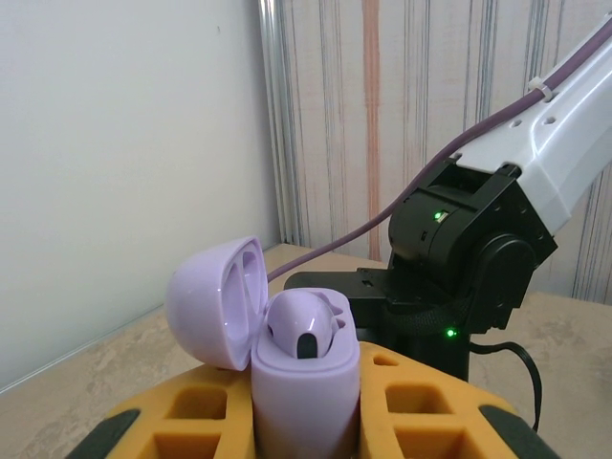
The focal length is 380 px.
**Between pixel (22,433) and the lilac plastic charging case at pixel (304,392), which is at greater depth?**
Pixel (22,433).

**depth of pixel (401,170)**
827mm.

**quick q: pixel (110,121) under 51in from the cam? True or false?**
True.

